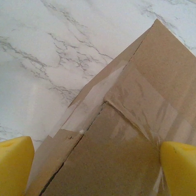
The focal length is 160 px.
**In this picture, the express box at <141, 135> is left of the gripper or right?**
right

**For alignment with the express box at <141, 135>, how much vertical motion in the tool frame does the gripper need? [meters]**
up by 0.010 m

